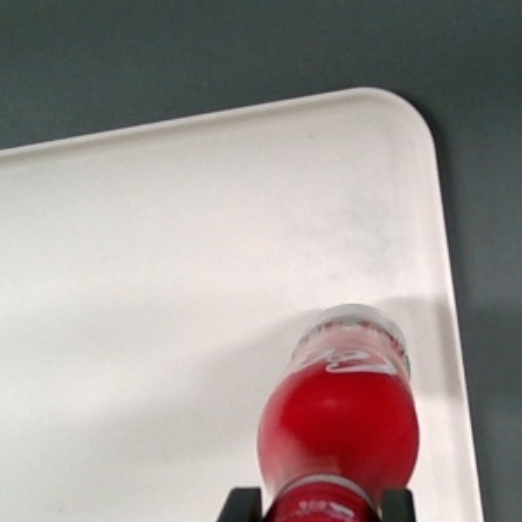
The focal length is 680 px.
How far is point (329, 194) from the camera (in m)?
0.342
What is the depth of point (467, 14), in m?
0.322
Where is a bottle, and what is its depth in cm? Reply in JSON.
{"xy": [339, 426], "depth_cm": 18.7}
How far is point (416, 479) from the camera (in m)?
0.366
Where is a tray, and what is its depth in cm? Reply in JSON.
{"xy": [41, 337], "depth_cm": 37.1}
